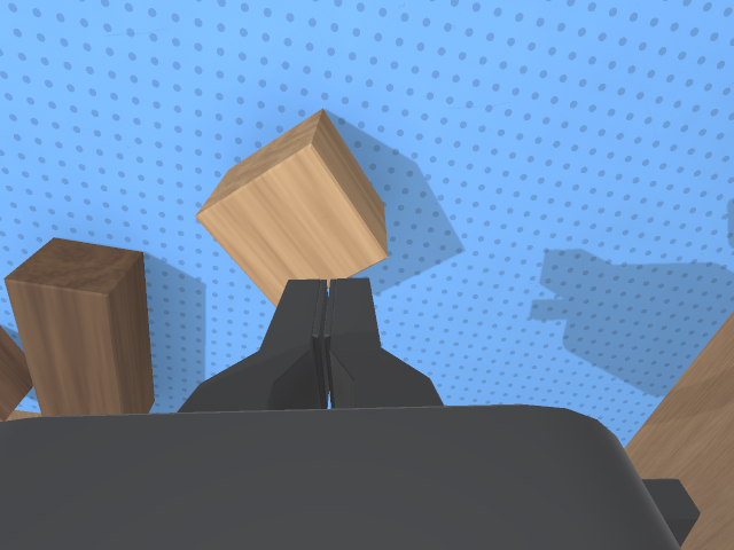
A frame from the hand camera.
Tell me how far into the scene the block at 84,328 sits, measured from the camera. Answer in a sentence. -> From where the picture was taken, the block at 84,328 is about 23.5 cm away.
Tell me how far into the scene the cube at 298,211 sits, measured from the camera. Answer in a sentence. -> From where the picture was taken, the cube at 298,211 is about 18.5 cm away.
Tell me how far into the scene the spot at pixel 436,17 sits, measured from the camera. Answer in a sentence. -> From where the picture was taken, the spot at pixel 436,17 is about 19.8 cm away.
